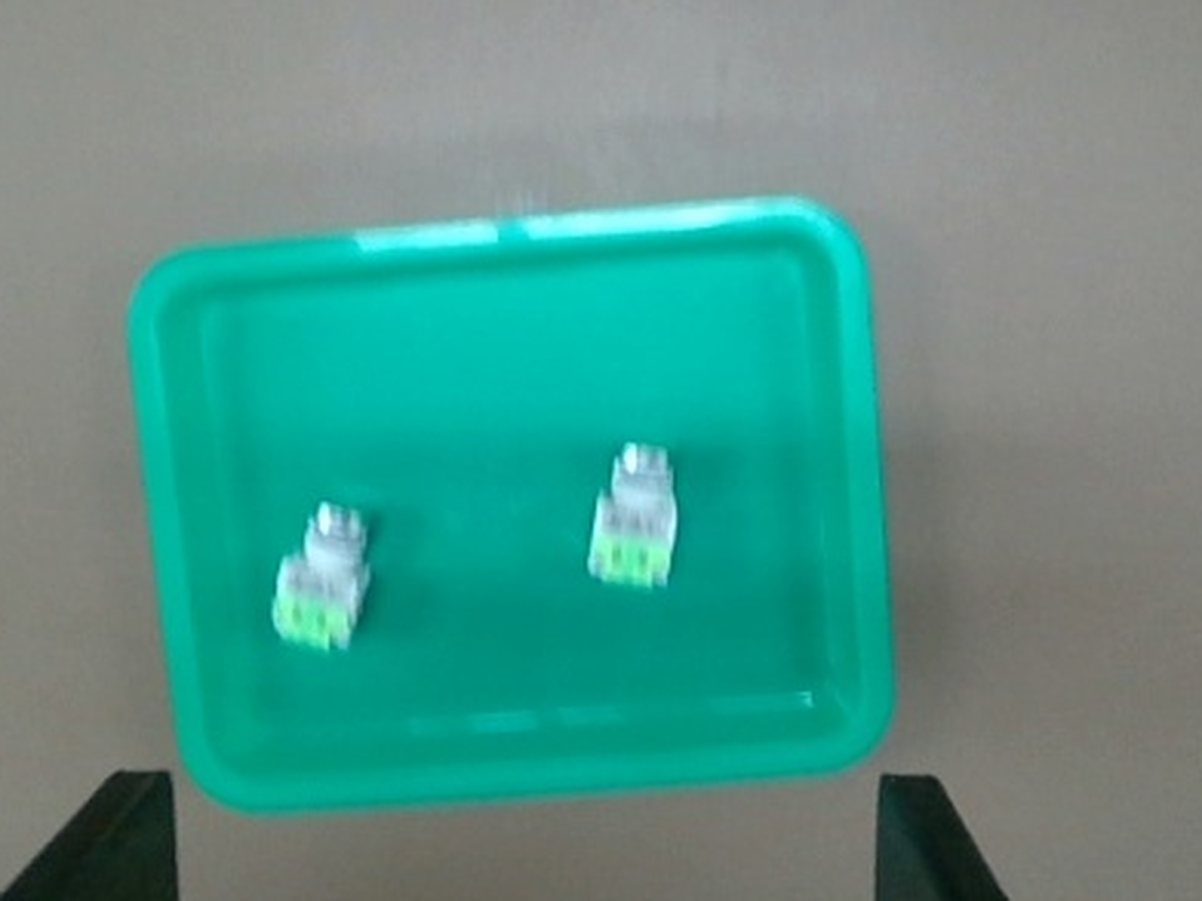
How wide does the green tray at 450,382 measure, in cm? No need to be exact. I'd put it at 33 cm.
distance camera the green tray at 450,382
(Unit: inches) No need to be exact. 22 in from the camera.
